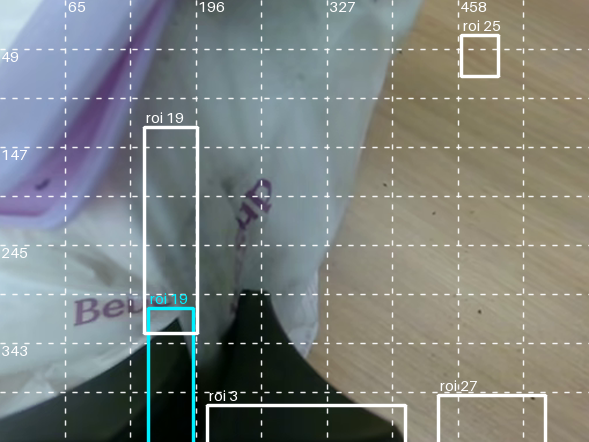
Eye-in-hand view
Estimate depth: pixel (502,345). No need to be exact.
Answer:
160mm
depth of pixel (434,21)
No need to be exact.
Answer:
228mm
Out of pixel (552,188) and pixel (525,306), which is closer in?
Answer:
pixel (525,306)
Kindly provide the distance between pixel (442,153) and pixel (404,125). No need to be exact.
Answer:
20mm
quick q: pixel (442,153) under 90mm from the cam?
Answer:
no
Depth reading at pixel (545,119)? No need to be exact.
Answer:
212mm
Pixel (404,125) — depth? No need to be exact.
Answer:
195mm
